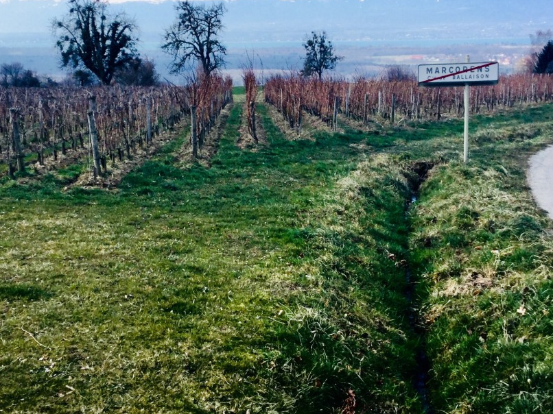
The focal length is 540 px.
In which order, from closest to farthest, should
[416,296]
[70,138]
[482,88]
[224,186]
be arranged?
[416,296]
[224,186]
[70,138]
[482,88]

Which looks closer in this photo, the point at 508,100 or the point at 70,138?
the point at 70,138

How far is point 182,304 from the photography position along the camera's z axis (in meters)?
6.46

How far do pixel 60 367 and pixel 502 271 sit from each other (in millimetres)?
5427

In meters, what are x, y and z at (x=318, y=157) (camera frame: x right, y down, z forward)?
(1.30, -1.56, 16.96)

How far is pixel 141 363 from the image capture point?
17.2ft

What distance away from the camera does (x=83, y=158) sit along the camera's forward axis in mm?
16077

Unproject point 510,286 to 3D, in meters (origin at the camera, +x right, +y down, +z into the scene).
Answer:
(2.94, 0.99, 6.72)

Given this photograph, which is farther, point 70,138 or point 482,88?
point 482,88

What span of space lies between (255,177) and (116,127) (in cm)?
556

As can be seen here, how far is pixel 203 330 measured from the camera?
5.91 m

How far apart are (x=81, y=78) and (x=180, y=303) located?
49031 mm

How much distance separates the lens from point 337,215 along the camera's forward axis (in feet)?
33.4

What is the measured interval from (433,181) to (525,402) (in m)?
8.76

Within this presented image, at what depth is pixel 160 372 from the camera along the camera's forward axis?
5.14 metres

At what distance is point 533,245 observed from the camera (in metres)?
7.47

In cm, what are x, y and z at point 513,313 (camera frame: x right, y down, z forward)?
(271, 122, 612)

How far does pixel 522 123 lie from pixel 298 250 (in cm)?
2256

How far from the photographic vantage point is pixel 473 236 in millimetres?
8558

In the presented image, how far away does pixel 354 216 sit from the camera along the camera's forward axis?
10236mm

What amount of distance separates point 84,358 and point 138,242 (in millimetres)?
3332

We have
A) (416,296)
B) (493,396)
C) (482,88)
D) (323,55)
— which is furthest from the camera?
(323,55)

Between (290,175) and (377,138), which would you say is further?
(377,138)
